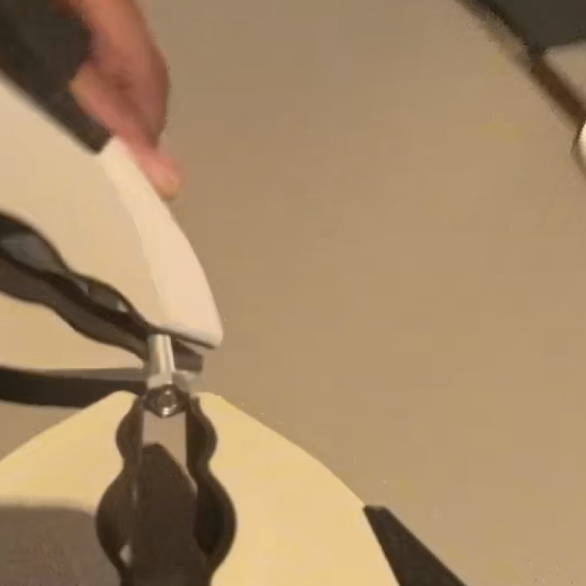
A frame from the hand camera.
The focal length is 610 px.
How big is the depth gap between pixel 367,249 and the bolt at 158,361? 11.4 centimeters.
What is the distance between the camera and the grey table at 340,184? 27.6 centimeters.
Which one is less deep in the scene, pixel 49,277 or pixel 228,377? Pixel 49,277.
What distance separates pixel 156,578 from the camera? 15.2 centimeters.
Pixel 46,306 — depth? 14.2 centimeters.
